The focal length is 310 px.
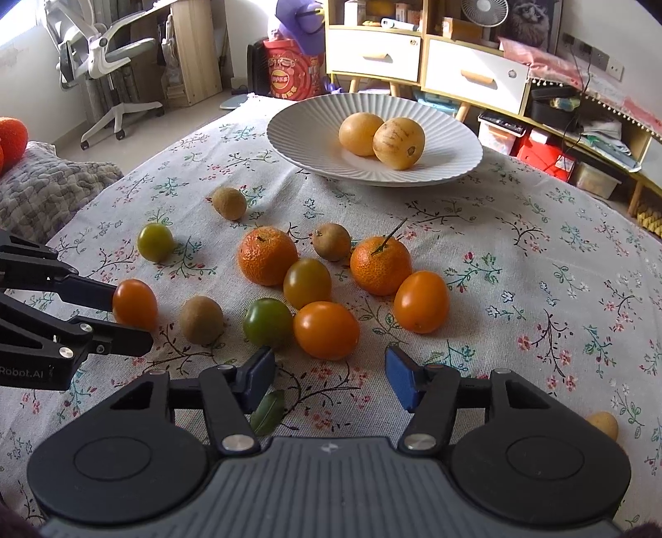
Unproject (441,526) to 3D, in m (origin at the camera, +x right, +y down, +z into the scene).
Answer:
(0.018, 0.038, 0.034)

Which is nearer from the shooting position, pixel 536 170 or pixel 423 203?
pixel 423 203

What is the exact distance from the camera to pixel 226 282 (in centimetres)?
19.5

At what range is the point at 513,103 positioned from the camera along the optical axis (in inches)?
30.96

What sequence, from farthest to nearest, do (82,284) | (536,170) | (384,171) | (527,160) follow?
(527,160)
(536,170)
(384,171)
(82,284)

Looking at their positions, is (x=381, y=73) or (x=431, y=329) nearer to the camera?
(x=431, y=329)

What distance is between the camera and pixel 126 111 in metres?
1.304

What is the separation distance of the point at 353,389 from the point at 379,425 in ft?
0.077

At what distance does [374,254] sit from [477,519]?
14.9cm

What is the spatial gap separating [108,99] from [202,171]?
1.869 meters

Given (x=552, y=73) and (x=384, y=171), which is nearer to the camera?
(x=384, y=171)

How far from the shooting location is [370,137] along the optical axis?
0.879ft

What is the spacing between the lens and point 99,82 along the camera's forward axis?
1209 mm

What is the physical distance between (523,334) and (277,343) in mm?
147

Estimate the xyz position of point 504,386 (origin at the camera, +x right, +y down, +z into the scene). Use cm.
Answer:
(5.2, 3.1, 7.5)

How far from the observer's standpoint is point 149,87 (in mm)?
1425

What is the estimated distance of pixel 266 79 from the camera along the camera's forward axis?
119.2 cm

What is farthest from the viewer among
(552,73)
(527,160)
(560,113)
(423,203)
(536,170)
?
(527,160)

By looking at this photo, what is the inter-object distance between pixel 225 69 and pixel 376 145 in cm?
182.6

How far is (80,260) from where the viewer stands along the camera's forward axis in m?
0.210

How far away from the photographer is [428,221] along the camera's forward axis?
227 mm

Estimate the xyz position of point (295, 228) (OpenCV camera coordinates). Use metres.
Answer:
(-0.025, -0.039, 0.227)

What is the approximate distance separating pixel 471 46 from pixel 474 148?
86.2cm
